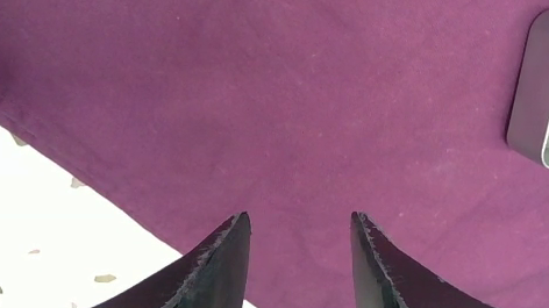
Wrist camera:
Input: What's the straight-line gap from fingertip to the cloth at [284, 41]?
Output: It's 9.5 cm.
